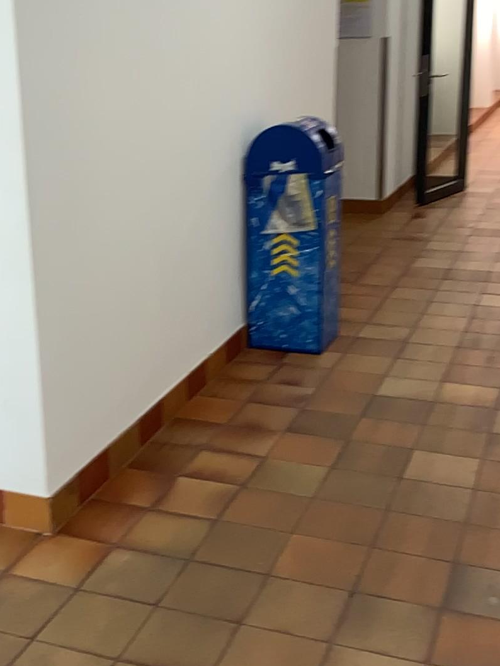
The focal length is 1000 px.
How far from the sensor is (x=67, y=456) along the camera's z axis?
3270 mm

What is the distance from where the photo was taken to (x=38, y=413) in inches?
121

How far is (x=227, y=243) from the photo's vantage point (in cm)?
450

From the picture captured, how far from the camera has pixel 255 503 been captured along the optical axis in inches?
133

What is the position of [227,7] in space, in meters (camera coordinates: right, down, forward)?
(-0.09, -1.39, 4.23)

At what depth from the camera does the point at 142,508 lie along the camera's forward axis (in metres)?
3.32

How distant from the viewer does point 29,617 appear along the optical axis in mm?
2743

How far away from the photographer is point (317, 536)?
318cm

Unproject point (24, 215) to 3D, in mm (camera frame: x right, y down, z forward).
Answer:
(-660, -343, 2893)

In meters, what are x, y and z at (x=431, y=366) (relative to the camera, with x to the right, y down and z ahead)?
(0.81, 0.15, 4.60)

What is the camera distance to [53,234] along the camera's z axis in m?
3.01

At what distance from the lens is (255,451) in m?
3.75

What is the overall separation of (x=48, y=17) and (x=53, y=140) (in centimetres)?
36
